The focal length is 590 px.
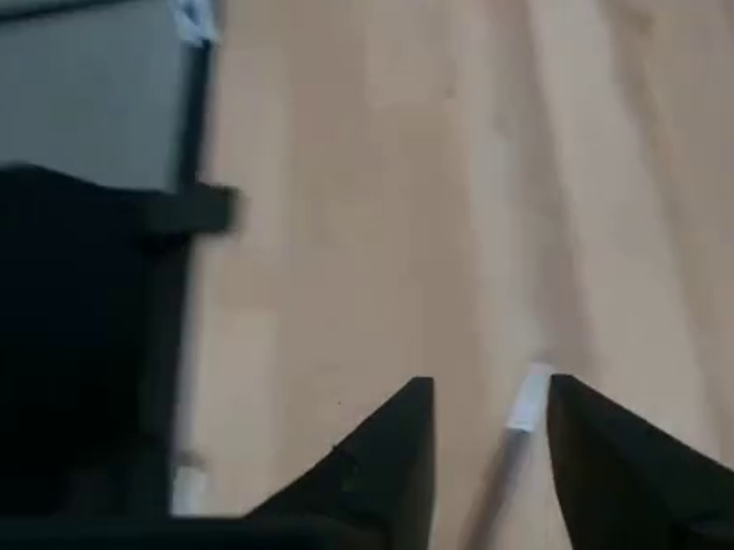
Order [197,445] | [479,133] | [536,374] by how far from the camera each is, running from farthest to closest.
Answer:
[479,133] → [197,445] → [536,374]

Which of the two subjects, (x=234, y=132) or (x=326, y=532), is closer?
(x=326, y=532)

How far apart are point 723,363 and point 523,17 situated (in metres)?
0.210

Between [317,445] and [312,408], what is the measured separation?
1.6 centimetres

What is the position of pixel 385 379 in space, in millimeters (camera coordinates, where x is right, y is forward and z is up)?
(8, 258, -46)

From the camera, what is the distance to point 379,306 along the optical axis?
0.273m

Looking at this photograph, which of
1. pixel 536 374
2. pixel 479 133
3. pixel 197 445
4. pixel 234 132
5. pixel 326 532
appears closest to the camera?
pixel 326 532

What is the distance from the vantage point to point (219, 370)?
11.06 inches

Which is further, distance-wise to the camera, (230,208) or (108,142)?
(108,142)

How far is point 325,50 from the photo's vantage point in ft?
1.142

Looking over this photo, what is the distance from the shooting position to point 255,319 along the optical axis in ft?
0.942

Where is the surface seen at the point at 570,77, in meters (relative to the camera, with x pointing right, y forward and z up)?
(0.104, 0.297, 0.101)

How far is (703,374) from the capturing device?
0.730 ft

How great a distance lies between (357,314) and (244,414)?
2.64 inches

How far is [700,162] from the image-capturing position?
0.260m

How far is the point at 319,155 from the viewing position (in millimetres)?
318

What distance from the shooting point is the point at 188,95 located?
0.361m

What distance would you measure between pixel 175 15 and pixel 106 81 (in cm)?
6.0

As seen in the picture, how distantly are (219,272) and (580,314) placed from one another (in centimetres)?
17.5

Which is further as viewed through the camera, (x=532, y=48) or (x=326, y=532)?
(x=532, y=48)

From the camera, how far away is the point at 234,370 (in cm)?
27.9

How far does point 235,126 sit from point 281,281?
0.104m

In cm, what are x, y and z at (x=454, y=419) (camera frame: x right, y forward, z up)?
(3.7, 24.2, -6.0)
